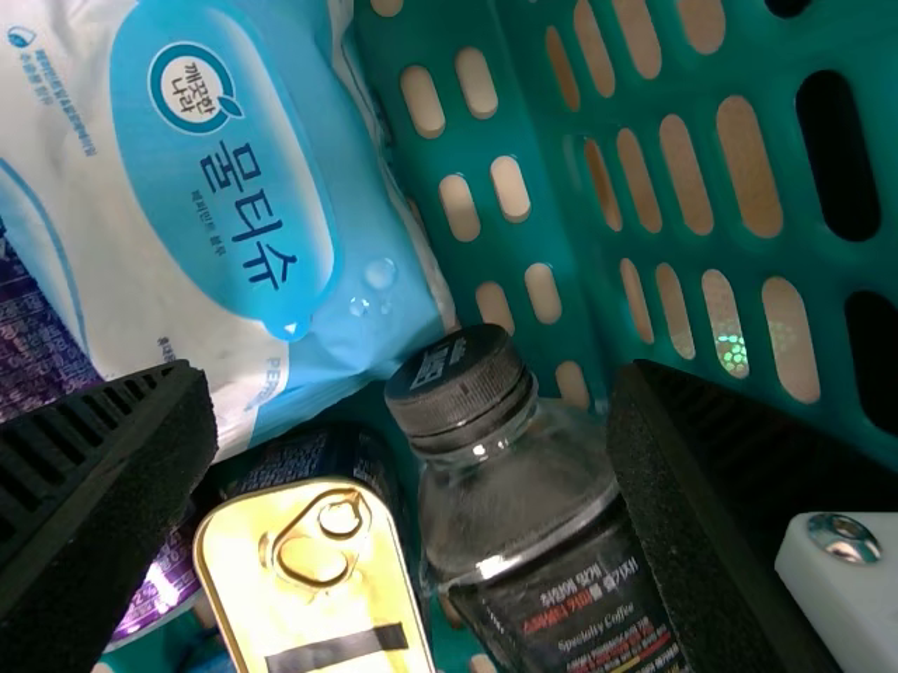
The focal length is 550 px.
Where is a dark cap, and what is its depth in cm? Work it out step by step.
Pixel: (466, 384)
Opposite edges: (399, 424), (519, 355)
Size in the image = √((519 − 399)² + (424 − 355)²) = 138 px
Physical size ≈ 3.8 cm
Distance = focal length × physical size / size in the image = 550 × 3.8 / 138 = 15.1 cm
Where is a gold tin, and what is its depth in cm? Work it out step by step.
Pixel: (300, 567)
Opposite edges: (217, 616), (405, 565)
Size in the image = √((405 − 217)² + (616 − 565)²) = 195 px
Physical size ≈ 5.7 cm
Distance = focal length × physical size / size in the image = 550 × 5.7 / 195 = 16.1 cm
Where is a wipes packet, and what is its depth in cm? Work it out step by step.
Pixel: (204, 211)
Opposite edges: (23, 259), (381, 140)
Size in the image = √((381 − 23)² + (259 − 140)²) = 377 px
Physical size ≈ 9.5 cm
Distance = focal length × physical size / size in the image = 550 × 9.5 / 377 = 13.9 cm
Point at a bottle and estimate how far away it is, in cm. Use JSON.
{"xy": [535, 553], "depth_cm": 13.9}
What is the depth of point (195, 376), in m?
0.110
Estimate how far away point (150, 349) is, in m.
0.145
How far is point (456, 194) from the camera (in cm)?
18.1
